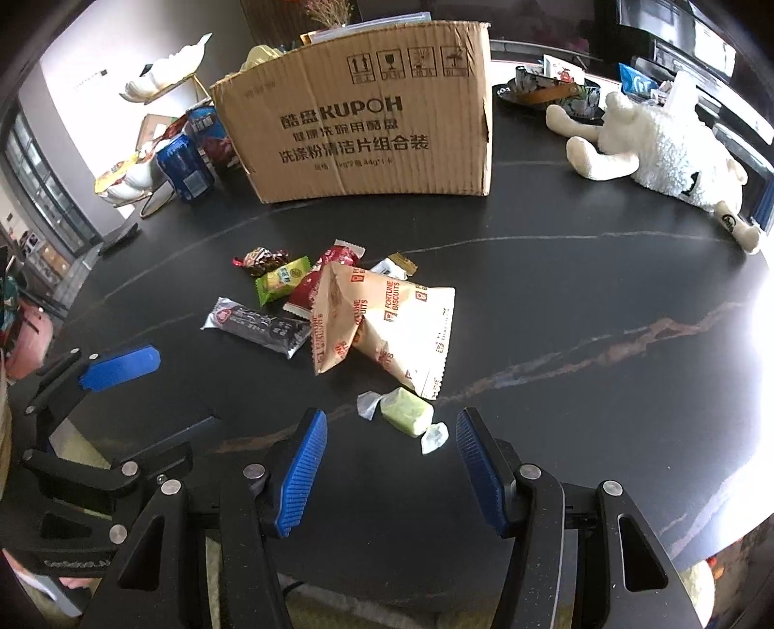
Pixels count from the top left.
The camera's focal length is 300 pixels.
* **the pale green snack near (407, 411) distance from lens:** 15 cm
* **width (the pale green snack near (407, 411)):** 2 cm
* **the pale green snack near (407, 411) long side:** 3 cm
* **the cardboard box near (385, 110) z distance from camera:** 18 cm
